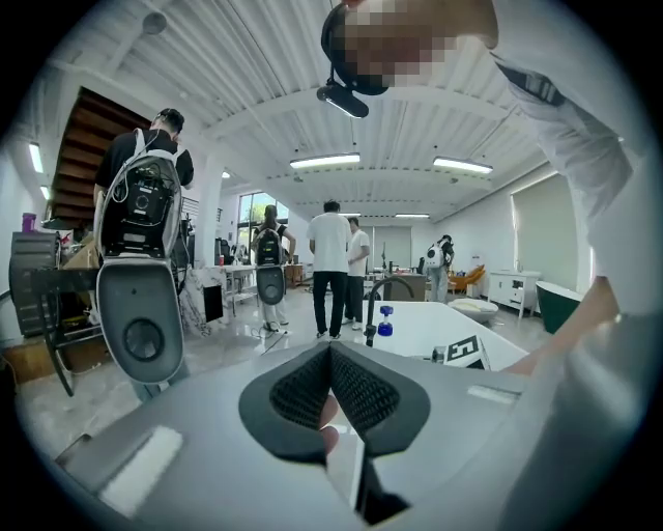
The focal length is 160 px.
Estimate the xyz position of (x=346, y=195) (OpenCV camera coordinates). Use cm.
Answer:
(43.6, -205.3, 439.4)

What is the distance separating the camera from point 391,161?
2.64m

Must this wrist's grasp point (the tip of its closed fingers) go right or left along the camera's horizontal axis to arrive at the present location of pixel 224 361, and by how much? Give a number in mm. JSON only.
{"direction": "left", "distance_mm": 1012}

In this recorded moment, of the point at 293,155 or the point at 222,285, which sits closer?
the point at 222,285

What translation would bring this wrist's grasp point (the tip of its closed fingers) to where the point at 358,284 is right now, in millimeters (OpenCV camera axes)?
(370, 224, 2034)

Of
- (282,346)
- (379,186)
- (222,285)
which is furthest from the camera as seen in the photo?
(379,186)

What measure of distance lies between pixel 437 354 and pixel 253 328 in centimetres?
220.4

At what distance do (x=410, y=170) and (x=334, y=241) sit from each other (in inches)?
107.42

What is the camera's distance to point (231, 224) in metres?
5.84

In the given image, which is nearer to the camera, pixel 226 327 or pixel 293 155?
pixel 226 327

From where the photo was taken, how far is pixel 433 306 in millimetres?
1206

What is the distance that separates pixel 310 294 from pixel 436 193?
454.6cm

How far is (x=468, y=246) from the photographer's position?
152.55 inches

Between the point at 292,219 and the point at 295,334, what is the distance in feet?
13.94

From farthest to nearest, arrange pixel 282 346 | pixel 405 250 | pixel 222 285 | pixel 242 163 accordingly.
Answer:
pixel 405 250 → pixel 242 163 → pixel 222 285 → pixel 282 346

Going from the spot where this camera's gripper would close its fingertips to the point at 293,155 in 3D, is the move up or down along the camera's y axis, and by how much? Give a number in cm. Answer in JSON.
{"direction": "up", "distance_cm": 211.1}

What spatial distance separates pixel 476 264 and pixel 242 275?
5.85m

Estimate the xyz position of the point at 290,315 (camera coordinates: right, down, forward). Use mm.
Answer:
(-683, 847, 2480)

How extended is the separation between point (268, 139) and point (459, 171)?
381.9cm

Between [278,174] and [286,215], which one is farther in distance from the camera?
[286,215]

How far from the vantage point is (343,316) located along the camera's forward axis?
2.42 meters

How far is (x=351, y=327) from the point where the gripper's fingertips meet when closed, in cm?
220.0

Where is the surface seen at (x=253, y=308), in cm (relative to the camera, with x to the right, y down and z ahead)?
(-146.1, 81.6, 268.3)

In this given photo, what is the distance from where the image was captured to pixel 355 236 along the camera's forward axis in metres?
2.08

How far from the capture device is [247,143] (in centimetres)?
207.2

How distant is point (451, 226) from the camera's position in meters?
4.47

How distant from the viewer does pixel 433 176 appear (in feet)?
9.24
